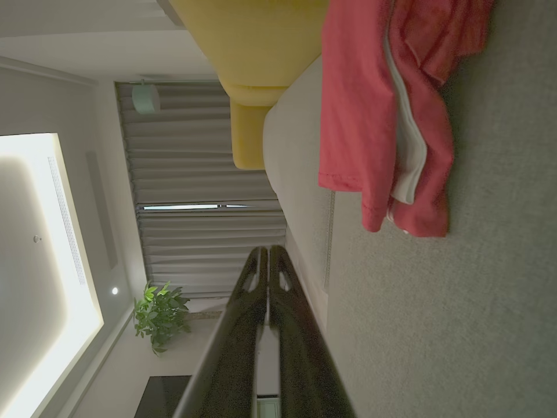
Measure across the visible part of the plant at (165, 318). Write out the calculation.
Real span: about 58.8 cm
Edge pixels: (135, 320), (185, 317)
Span in pixels = sqrt((185 - 135)^2 + (320 - 317)^2) = 50 px
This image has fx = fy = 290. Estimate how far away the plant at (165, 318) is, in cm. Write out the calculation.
Depth = focal length * real span / span in pixels = 290 * 58.8 / 50 = 341.0 cm
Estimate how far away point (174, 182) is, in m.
3.718
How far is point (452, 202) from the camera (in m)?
0.160
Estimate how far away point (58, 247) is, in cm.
266.2
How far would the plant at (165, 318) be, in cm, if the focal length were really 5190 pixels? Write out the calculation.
Depth = focal length * real span / span in pixels = 5190 * 58.8 / 50 = 6103.4 cm
